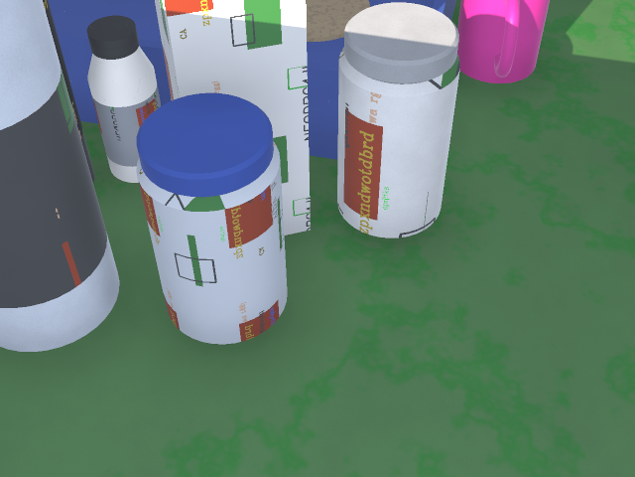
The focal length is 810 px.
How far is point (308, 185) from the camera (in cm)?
50.8
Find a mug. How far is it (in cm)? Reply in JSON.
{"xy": [489, 36], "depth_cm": 62.2}
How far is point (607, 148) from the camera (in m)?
0.593
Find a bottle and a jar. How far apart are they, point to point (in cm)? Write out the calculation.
Bottle: pixel (120, 90), depth: about 51.6 cm
Jar: pixel (395, 117), depth: about 45.4 cm
Difference in the image plane: about 17.0 cm
Depth difference = 51.6 - 45.4 = 6.2 cm
Distance = sqrt(difference in the image plane^2 + depth difference^2) = sqrt(17.0^2 + 6.2^2) = 18.1 cm
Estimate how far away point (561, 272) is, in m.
0.509
